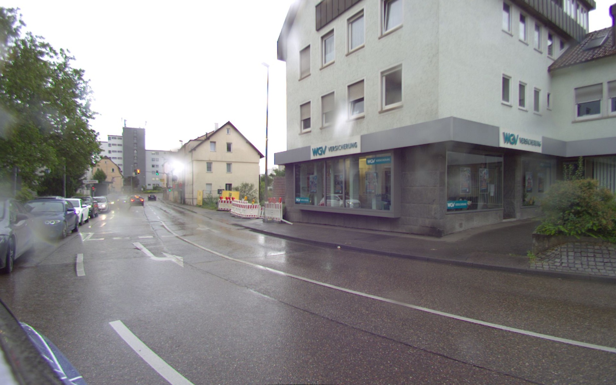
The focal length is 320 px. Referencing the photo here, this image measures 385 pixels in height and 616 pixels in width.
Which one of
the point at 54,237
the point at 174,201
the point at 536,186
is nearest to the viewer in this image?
the point at 54,237

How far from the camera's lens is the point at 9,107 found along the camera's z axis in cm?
2003

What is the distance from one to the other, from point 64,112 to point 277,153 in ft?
68.9

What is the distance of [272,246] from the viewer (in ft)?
58.8

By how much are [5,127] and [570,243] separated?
28.8 metres

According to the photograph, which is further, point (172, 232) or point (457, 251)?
point (172, 232)

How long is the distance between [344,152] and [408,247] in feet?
17.0

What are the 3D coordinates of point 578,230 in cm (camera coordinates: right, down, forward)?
(586, 81, 682)

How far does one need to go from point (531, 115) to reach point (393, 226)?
8.22m

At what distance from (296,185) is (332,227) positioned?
11.2ft

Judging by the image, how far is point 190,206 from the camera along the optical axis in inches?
1821

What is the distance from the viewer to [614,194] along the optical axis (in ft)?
22.4

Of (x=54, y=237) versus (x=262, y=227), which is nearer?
(x=54, y=237)

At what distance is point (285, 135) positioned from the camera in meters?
18.0

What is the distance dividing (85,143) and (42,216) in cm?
1816

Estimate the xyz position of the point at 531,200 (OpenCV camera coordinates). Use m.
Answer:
(11.21, 0.43, 15.73)

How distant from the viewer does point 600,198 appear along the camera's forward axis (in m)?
6.65

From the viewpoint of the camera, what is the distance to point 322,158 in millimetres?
14124

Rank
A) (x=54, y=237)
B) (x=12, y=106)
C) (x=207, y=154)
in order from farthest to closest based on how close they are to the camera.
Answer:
(x=207, y=154)
(x=12, y=106)
(x=54, y=237)

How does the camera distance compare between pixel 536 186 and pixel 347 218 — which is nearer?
pixel 347 218

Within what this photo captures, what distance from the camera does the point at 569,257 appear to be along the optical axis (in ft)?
21.8

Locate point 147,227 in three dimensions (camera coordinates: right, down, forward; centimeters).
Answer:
(-817, 185, 1680)

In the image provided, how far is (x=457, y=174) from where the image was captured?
1156 centimetres
